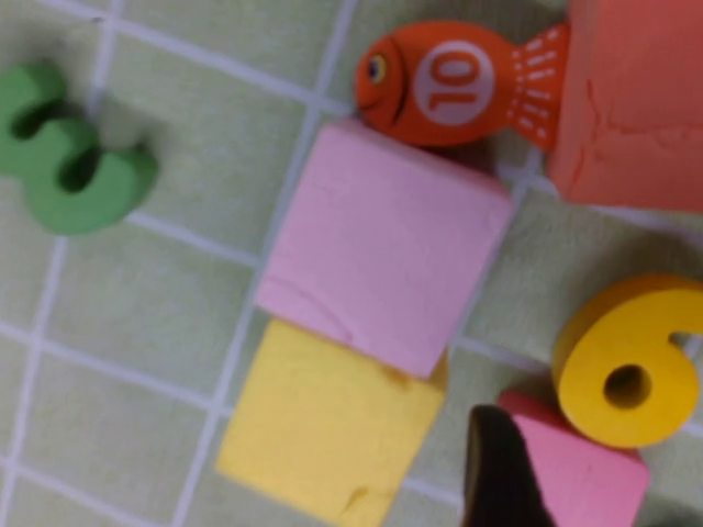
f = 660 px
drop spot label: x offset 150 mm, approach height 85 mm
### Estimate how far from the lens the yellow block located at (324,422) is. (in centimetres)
about 13.1 centimeters

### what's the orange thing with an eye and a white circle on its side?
a toy fish

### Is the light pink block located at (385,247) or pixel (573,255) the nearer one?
the light pink block located at (385,247)

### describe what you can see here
a few blocks in light pink, yellow, red and brighter pink sit on a pale greenish surface with a grid of light lines. there's also an orange toy fish marked 10, a green number 3 and a yellow number that looks like a 6. a dark finger-like part pokes in at the bottom edge.

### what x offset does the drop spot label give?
150 mm

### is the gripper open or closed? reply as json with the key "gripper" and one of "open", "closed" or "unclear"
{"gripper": "unclear"}

